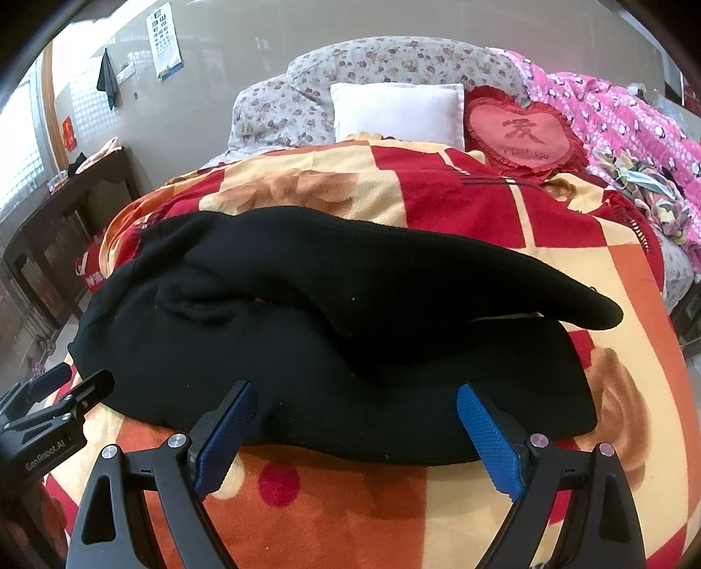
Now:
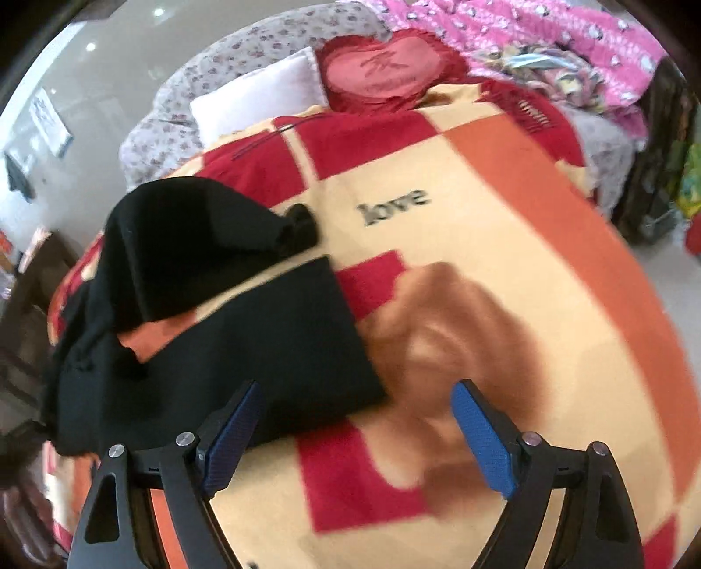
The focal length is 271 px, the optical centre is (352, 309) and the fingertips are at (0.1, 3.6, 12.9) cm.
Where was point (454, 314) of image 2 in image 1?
[618, 385]
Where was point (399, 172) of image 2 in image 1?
[584, 266]
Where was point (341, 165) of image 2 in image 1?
[550, 241]
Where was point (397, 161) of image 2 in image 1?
[583, 256]
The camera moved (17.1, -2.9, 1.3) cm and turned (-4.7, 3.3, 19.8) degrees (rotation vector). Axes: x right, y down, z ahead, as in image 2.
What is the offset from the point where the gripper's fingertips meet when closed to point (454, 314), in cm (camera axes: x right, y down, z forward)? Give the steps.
Match in image 1: (618, 385)
Lens distortion: too large to triangulate
Depth by eye ≈ 14.1 cm
Right of the camera ≈ 5.6 cm
Down from the camera ≈ 0.3 cm
Offset = (right, down, depth) − fingertips = (5.6, 0.3, 14.1) − (0.1, 3.6, 12.9) = (5.5, -3.3, 1.2) cm
Would closing now pinch that exact spot? no
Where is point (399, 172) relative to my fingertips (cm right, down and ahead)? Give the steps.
Match in image 1: (584, 266)
Lens distortion: too large to triangulate
Depth by eye ≈ 21.0 cm
Right of the camera ≈ 4.0 cm
Down from the camera ≈ -11.8 cm
Offset = (right, down, depth) − fingertips = (4.0, -11.8, 21.0) − (0.1, 3.6, 12.9) = (3.9, -15.4, 8.1) cm
Would closing now pinch that exact spot? no
